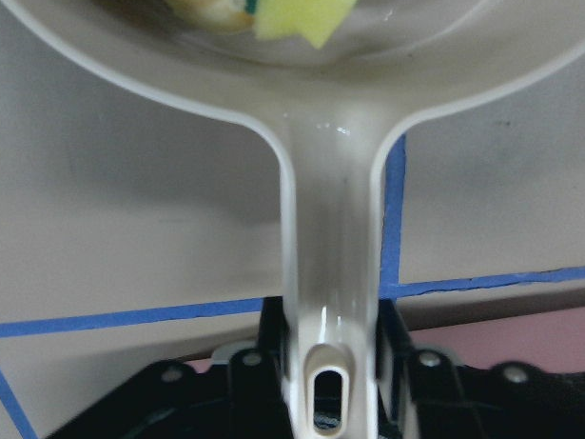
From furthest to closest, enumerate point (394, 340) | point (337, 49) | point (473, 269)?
point (473, 269) → point (337, 49) → point (394, 340)

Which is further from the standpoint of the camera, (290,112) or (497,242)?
(497,242)

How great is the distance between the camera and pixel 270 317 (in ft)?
0.440

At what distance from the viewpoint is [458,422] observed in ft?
0.275

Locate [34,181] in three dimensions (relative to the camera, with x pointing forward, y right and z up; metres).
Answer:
(0.198, -0.116, 0.017)

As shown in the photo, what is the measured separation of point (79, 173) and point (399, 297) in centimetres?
17.3

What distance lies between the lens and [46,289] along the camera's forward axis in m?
0.221

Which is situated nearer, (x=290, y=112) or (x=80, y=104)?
(x=290, y=112)

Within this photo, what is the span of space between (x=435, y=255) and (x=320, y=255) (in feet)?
0.356

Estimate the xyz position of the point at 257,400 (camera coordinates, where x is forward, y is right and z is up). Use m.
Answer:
(0.091, -0.007, -0.037)

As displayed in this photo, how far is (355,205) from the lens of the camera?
14.4cm

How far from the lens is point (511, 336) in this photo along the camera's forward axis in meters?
0.242

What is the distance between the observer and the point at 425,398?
9.2 cm

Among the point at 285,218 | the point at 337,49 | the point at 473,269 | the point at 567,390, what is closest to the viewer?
the point at 567,390

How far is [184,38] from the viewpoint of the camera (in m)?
0.168

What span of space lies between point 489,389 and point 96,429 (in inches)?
3.33

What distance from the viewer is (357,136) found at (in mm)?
144

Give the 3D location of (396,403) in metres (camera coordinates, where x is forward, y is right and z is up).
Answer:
(0.117, 0.028, -0.049)

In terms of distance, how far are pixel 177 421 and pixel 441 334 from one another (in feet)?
0.616

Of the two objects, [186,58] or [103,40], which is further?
[186,58]

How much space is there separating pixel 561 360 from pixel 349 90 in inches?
7.33

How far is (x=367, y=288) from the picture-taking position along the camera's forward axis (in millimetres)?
142

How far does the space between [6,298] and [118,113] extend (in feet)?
0.374
